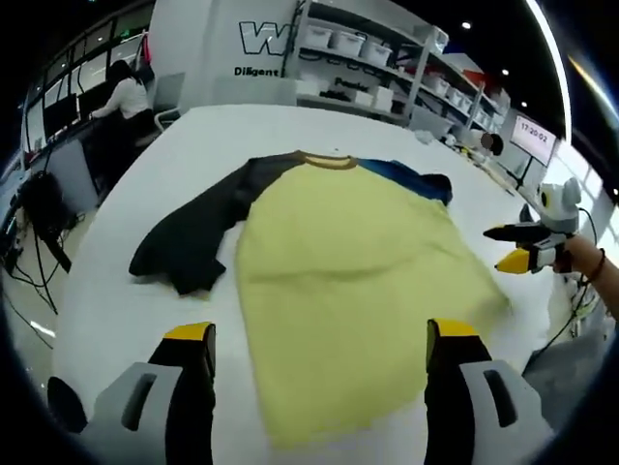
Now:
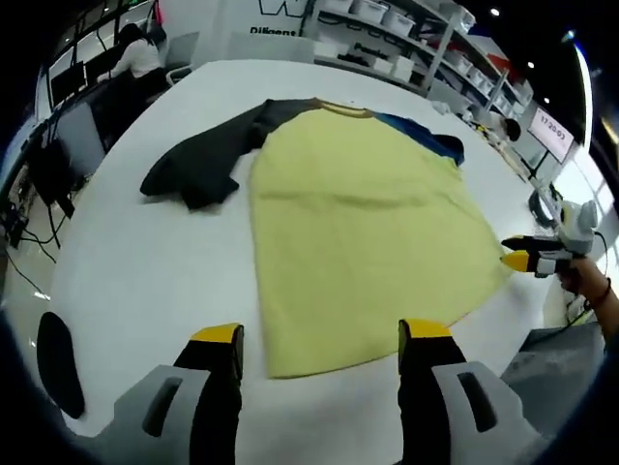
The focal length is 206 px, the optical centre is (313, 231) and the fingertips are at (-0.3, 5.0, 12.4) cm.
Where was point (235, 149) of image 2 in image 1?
[219, 226]
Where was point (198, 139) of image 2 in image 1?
[181, 215]
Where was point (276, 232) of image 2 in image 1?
[267, 318]
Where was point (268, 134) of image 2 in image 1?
[251, 203]
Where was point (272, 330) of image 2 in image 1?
[268, 401]
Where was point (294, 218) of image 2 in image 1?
[282, 301]
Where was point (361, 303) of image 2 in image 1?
[352, 376]
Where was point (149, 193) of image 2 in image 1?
[138, 273]
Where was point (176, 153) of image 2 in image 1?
[160, 234]
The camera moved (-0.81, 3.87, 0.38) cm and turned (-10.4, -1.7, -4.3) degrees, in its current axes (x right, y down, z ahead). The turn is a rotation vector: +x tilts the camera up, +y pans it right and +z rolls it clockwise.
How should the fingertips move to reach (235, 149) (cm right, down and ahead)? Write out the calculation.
In image 1: (219, 226)
Lens distortion: too large to triangulate
Depth by eye ≈ 20.5 cm
Right of the camera ≈ -8.8 cm
Down from the camera ≈ -9.2 cm
From the fingertips = (right, down, depth) − fingertips = (-8.8, -9.2, 20.5) − (-0.3, 5.0, 12.4) = (-8.5, -14.2, 8.1) cm
Is that point where the fingertips would close? no
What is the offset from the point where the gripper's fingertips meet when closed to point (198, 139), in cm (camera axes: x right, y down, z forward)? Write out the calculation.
In image 1: (181, 215)
Lens distortion: too large to triangulate
Depth by eye ≈ 19.4 cm
Right of the camera ≈ -13.4 cm
Down from the camera ≈ -10.8 cm
From the fingertips = (right, down, depth) − fingertips = (-13.4, -10.8, 19.4) − (-0.3, 5.0, 12.4) = (-13.1, -15.8, 7.0) cm
Is that point where the fingertips would close? no
